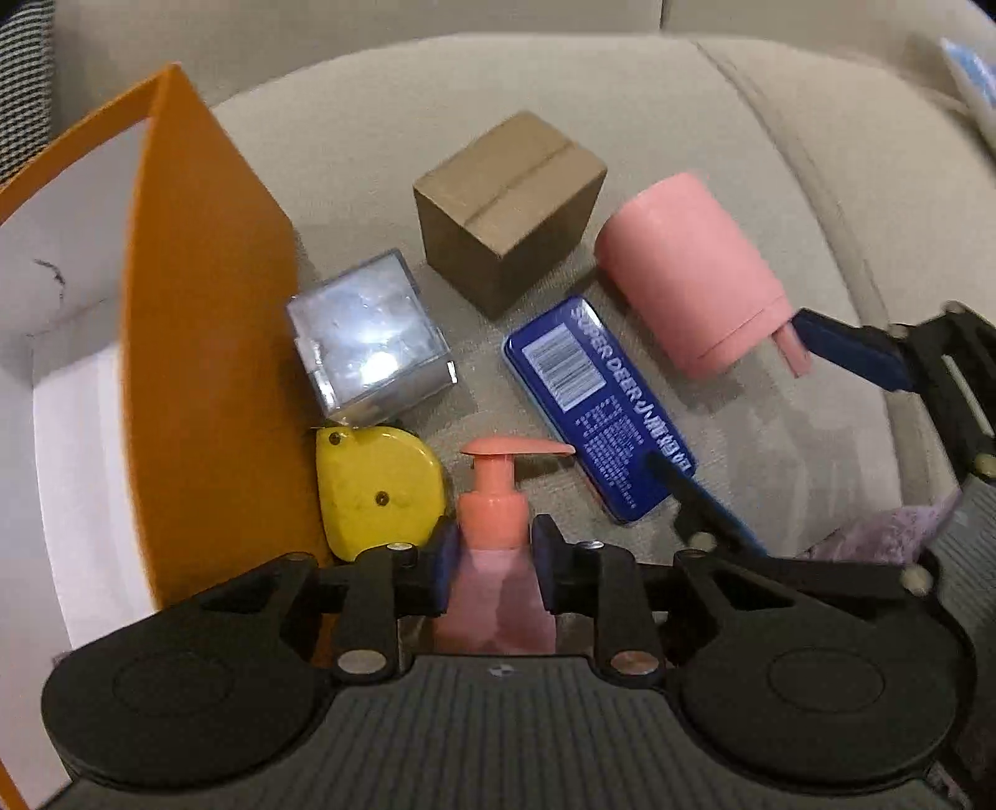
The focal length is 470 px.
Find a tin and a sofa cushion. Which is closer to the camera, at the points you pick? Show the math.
Tin: at (598, 405), depth: about 17.7 cm
Sofa cushion: at (685, 125), depth: about 24.4 cm
Compare the depths: 17.7 < 24.4
Answer: tin
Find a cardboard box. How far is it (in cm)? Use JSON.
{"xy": [508, 209], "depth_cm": 15.0}
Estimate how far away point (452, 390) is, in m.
0.194
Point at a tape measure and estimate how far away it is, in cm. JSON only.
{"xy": [374, 486], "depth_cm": 16.3}
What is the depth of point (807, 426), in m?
0.204
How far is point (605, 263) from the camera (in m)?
0.183
